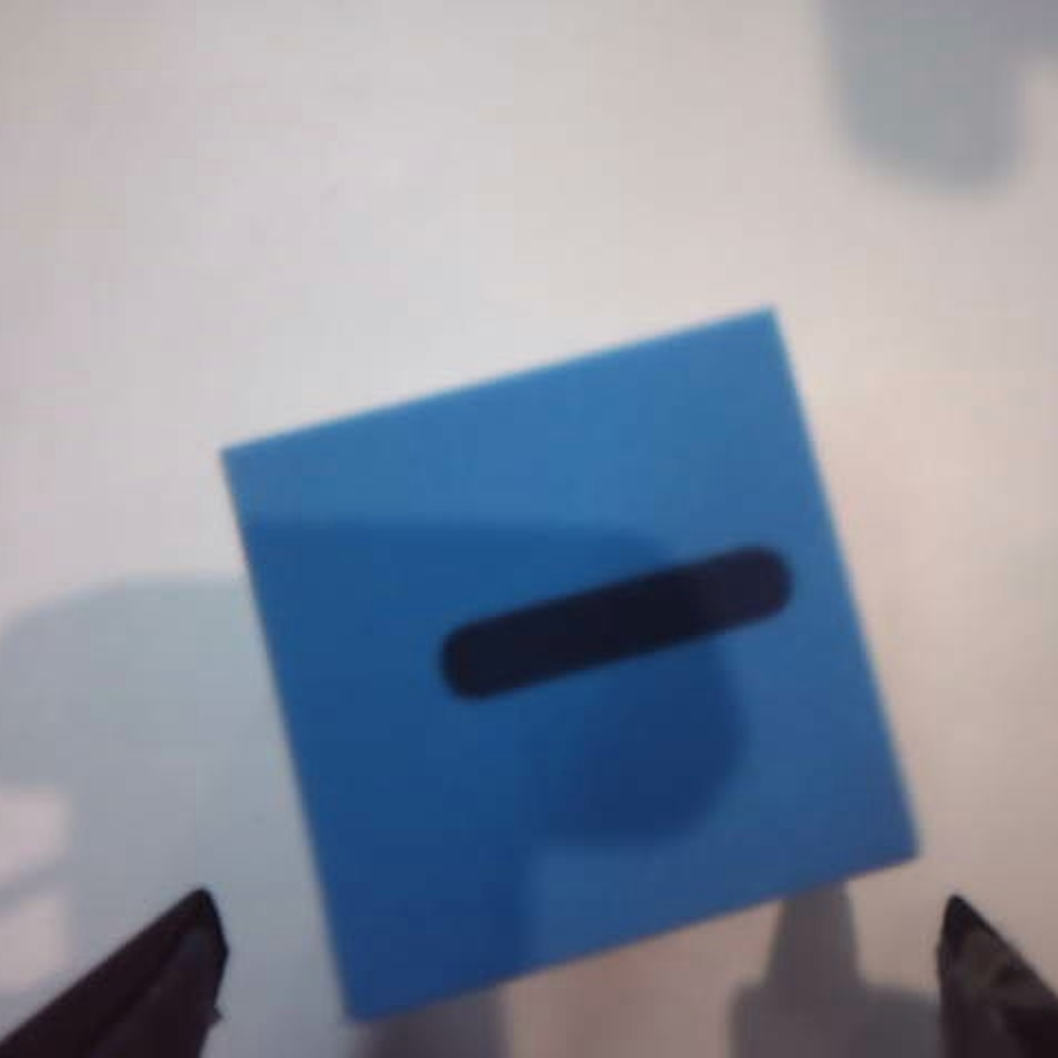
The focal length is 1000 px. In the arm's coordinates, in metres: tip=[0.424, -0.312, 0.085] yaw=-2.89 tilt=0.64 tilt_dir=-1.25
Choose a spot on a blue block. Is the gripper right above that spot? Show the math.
Blue block: pixel (569, 684)
Spot straight below the gripper: (575, 932)
Offset right in the image ≈ 0.000 m
Offset up in the image ≈ 0.024 m
Image right, in the arm's axes = (cos(yaw), sin(yaw)) = (cos(-2.89), sin(-2.89)) = (-0.969, -0.249)
Image up, in the arm's axes = (-sin(yaw), cos(yaw)) = (0.249, -0.969)
Move = offset right · image right + offset up · image up = 0.000 · (-0.969, -0.249) + 0.024 · (0.249, -0.969) = (0.006, -0.023) m
Target = tip + move = (0.424, -0.312) + (0.006, -0.023) = (0.430, -0.335) m
Length of the move = √(0.006² + (-0.023)²) = 0.024 m
Lined up (within 0.02 m)? 0.024 ≥ 0.02, so no
